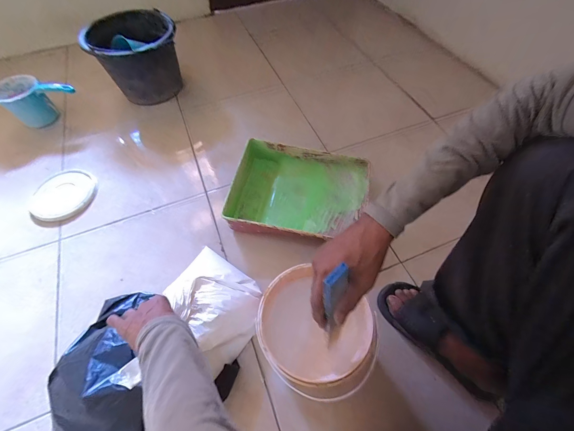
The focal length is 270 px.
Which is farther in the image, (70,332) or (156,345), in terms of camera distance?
(70,332)

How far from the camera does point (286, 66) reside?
1.368 meters

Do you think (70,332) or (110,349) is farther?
(70,332)

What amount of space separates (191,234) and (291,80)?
1.040m

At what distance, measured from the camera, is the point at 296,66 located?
4.311 feet

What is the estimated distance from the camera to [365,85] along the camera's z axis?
4.128 feet

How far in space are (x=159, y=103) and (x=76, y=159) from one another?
34.5 centimetres

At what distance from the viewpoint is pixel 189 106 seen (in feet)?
3.347

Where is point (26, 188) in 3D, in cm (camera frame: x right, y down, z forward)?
(-78.7, -8.3, 81.0)

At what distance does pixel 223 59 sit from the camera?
1.444 meters

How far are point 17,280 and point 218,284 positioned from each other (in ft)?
1.735

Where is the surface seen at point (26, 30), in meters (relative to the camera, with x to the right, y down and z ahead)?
(-1.532, -1.085, 1.576)

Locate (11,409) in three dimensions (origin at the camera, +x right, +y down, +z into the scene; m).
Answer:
(-0.554, 0.389, 0.540)

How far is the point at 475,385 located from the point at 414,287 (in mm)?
205

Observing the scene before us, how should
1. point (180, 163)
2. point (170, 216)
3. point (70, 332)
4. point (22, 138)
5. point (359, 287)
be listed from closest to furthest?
1. point (359, 287)
2. point (70, 332)
3. point (170, 216)
4. point (180, 163)
5. point (22, 138)

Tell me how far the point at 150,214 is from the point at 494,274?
0.788 metres

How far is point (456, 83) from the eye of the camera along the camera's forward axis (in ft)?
3.971

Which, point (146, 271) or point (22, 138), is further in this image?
point (22, 138)

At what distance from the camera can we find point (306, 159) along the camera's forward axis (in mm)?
803

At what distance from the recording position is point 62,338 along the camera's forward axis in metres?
0.602

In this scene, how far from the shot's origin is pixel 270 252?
0.690 metres

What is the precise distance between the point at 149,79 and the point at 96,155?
31.4cm

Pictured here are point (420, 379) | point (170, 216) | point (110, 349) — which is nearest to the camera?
point (110, 349)
